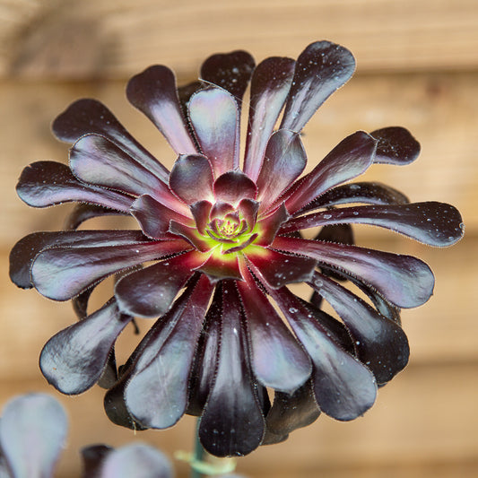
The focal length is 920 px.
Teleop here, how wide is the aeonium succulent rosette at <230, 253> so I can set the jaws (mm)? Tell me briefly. About 140 mm across.
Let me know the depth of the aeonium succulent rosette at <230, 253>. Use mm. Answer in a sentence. It's 321 mm away.
